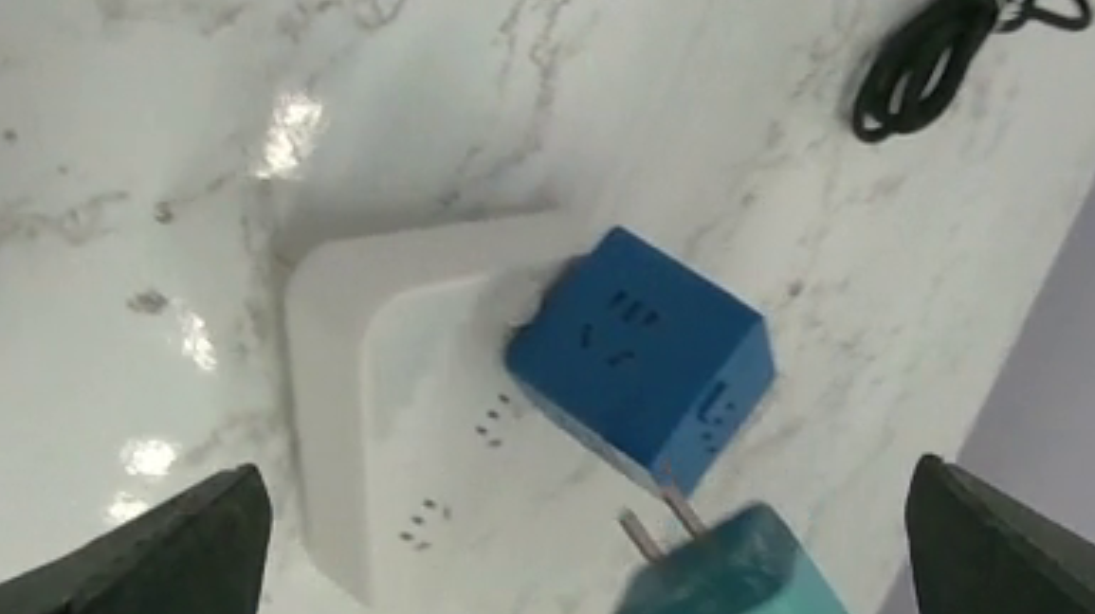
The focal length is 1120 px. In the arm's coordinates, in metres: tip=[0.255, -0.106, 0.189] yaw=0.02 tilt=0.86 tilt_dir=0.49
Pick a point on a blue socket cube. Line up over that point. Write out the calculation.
Blue socket cube: at (641, 353)
Spot straight below the gripper: (24, 151)
Error right in the image ≈ 0.133 m
Error up in the image ≈ -0.082 m
Image right, in the arm's axes = (cos(yaw), sin(yaw)) = (cos(0.02), sin(0.02)) = (1.000, 0.020)
Image up, in the arm's axes = (-sin(yaw), cos(yaw)) = (-0.020, 1.000)
Move = error right × image right + error up × image up = 0.133 × (1.000, 0.020) + (-0.082) × (-0.020, 1.000) = (0.135, -0.079) m
Goal = tip + move = (0.255, -0.106) + (0.135, -0.079) = (0.390, -0.185) m
Distance to move = √(0.135² + (-0.079)²) = 0.156 m
Lined up to begin with (within 0.02 m)? 0.156 ≥ 0.02, so no
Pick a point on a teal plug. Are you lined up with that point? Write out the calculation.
Teal plug: at (740, 601)
Spot straight below the gripper: (24, 151)
Error right in the image ≈ 0.064 m
Error up in the image ≈ -0.075 m
Image right, in the arm's axes = (cos(yaw), sin(yaw)) = (cos(0.02), sin(0.02)) = (1.000, 0.020)
Image up, in the arm's axes = (-sin(yaw), cos(yaw)) = (-0.020, 1.000)
Move = error right × image right + error up × image up = 0.064 × (1.000, 0.020) + (-0.075) × (-0.020, 1.000) = (0.066, -0.074) m
Goal = tip + move = (0.255, -0.106) + (0.066, -0.074) = (0.321, -0.180) m
Distance to move = √(0.066² + (-0.074)²) = 0.099 m
Lined up (within 0.02 m)? 0.099 ≥ 0.02, so no
